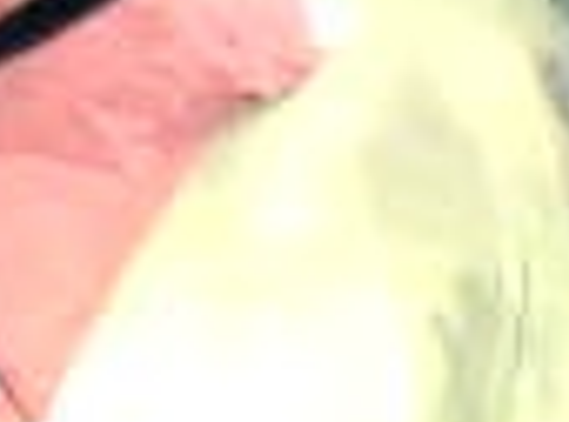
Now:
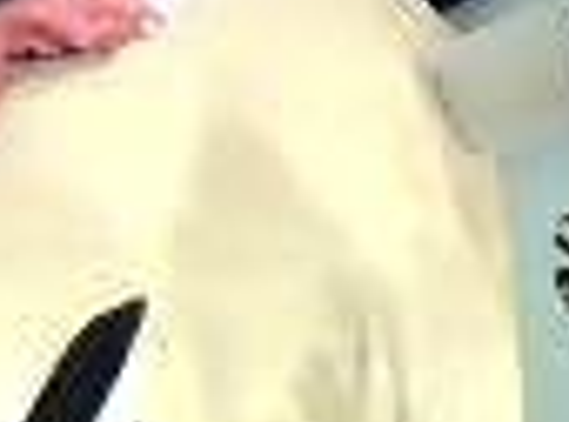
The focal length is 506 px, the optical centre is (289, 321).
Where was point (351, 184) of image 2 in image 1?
[483, 193]
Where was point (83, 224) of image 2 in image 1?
[276, 255]
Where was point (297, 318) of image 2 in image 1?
[438, 323]
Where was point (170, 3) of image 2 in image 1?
[331, 32]
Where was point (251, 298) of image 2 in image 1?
[403, 308]
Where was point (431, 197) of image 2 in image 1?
[550, 196]
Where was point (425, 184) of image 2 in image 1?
[545, 184]
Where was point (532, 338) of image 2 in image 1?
out of view
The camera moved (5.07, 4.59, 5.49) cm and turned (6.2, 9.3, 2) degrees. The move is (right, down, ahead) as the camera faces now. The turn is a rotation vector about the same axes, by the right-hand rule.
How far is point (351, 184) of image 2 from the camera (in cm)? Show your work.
In image 1: (483, 193)
Lens distortion: too large to triangulate
Estimated depth ≈ 44.6 cm
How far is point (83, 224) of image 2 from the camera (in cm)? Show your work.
In image 1: (276, 255)
Lens distortion: too large to triangulate
Estimated depth ≈ 26.0 cm
